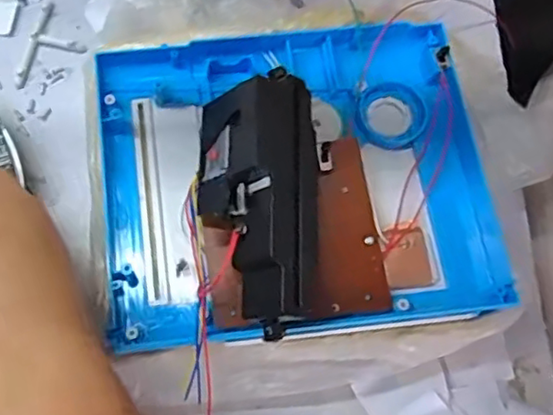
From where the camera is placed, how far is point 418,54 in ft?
0.97

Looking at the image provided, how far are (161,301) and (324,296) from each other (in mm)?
67

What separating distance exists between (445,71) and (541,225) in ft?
0.43

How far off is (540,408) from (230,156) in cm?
18.1

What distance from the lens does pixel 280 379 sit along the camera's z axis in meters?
0.25

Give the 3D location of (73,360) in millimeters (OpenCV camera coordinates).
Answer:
(-57, 43, 167)

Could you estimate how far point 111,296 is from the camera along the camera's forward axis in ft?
0.81

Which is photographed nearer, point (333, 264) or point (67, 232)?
point (333, 264)

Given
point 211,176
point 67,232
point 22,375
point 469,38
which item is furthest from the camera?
point 469,38

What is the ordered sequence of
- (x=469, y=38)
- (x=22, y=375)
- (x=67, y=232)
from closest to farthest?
(x=22, y=375)
(x=67, y=232)
(x=469, y=38)

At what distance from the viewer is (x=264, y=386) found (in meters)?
0.25

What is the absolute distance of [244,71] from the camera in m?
0.28

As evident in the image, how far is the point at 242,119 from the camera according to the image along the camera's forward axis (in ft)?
0.78

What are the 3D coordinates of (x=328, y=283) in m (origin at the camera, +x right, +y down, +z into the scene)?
(0.020, 0.031, 0.256)

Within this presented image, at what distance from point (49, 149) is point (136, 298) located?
98mm

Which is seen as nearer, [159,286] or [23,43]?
[159,286]

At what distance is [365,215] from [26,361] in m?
0.15

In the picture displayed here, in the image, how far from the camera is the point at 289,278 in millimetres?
220

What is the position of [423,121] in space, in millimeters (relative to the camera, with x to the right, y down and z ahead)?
(66, -39, 286)

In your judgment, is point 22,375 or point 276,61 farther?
point 276,61

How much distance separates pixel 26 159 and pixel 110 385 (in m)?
0.16

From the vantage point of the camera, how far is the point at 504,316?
0.26m

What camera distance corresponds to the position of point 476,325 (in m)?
0.26
